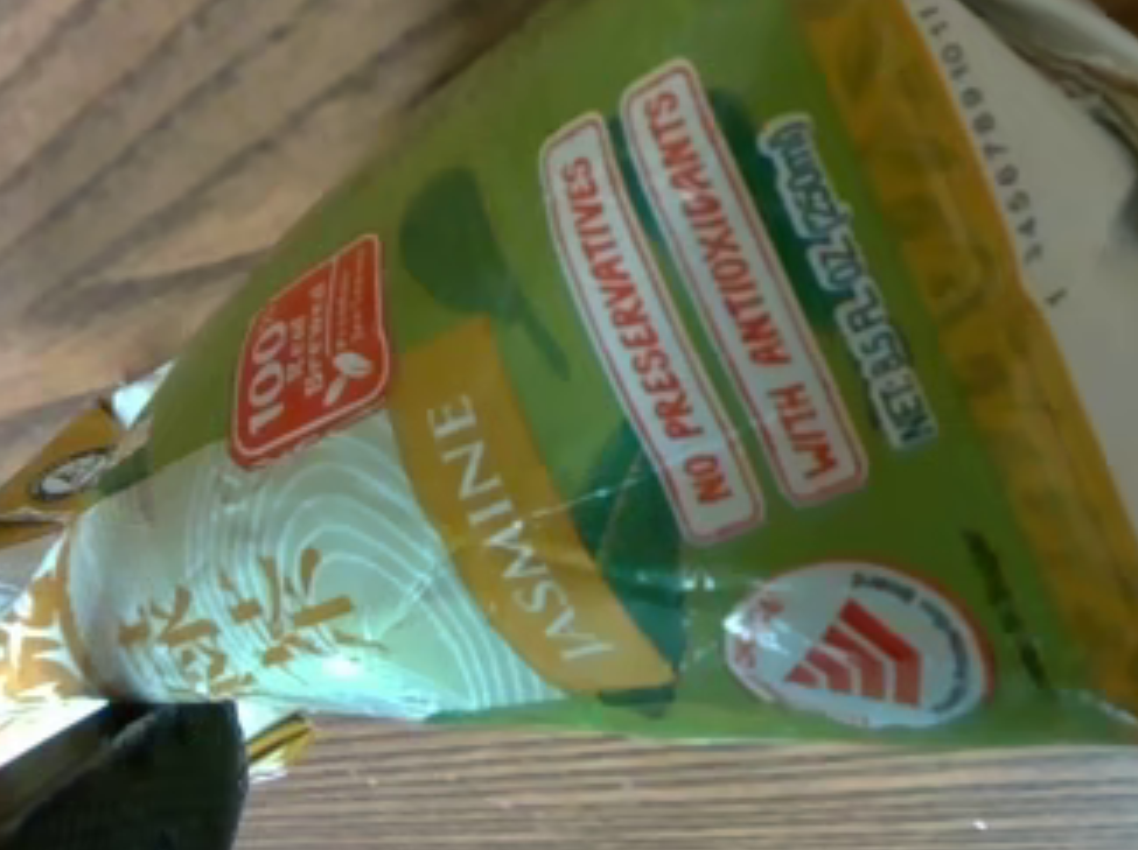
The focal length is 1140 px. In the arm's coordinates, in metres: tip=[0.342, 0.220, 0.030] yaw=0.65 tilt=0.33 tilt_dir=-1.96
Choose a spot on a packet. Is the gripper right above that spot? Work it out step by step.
Packet: at (702, 418)
Where the gripper would land: (803, 440)
Error right in the picture ≈ 0.003 m
Error up in the picture ≈ 0.040 m
Picture right, in the arm's axes = (cos(yaw), sin(yaw)) = (cos(0.65), sin(0.65)) = (0.796, 0.605)
Picture up, in the arm's axes = (-sin(yaw), cos(yaw)) = (-0.605, 0.796)
Move = error right × picture right + error up × picture up = 0.003 × (0.796, 0.605) + 0.040 × (-0.605, 0.796) = (-0.022, 0.034) m
New position = tip + move = (0.342, 0.220) + (-0.022, 0.034) = (0.320, 0.254) m
Length of the move = √((-0.022)² + 0.034²) = 0.040 m
Lined up (within 0.02 m)? 0.040 ≥ 0.02, so no
